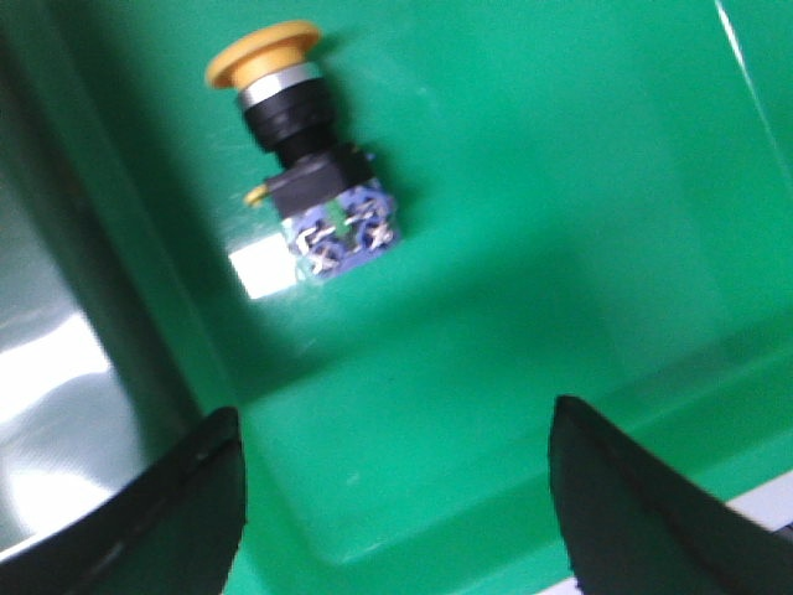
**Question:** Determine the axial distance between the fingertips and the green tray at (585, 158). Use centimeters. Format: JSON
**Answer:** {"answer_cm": 12.6}

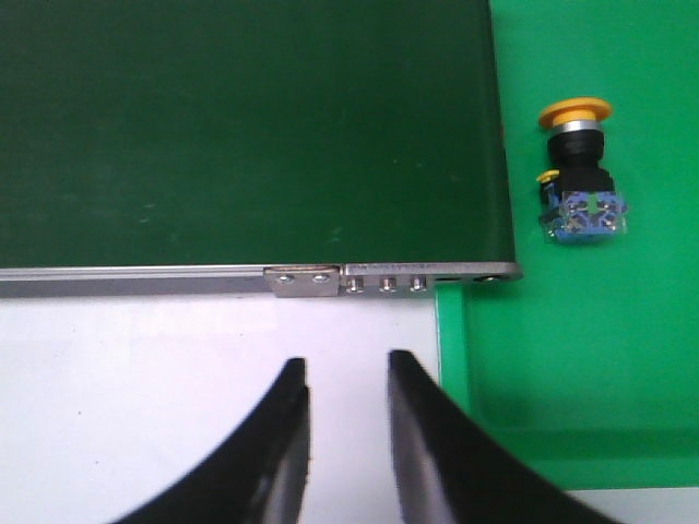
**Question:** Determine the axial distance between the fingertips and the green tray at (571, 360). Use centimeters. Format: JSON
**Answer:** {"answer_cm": 15.6}

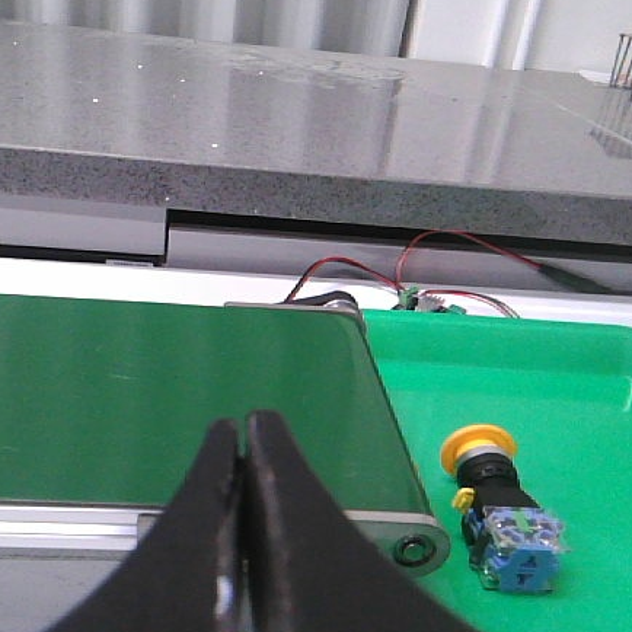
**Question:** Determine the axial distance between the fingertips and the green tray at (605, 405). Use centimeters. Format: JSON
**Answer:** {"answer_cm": 30.2}

